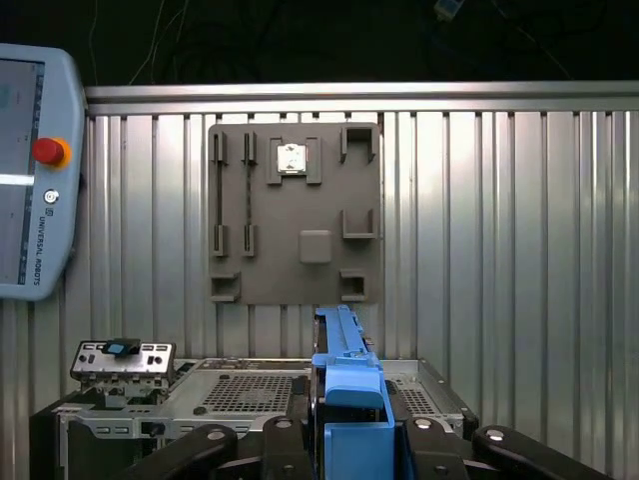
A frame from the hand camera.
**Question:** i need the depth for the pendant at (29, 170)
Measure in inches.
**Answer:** 17.9 in.

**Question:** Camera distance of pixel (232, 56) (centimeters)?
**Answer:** 131.7 cm.

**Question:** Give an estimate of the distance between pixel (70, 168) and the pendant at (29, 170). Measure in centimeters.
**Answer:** 4.9 cm.

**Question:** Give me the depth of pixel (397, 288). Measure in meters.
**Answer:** 0.483 m.

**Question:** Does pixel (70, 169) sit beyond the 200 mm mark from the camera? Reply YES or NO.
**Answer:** YES.

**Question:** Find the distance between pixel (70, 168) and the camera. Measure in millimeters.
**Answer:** 453 mm.

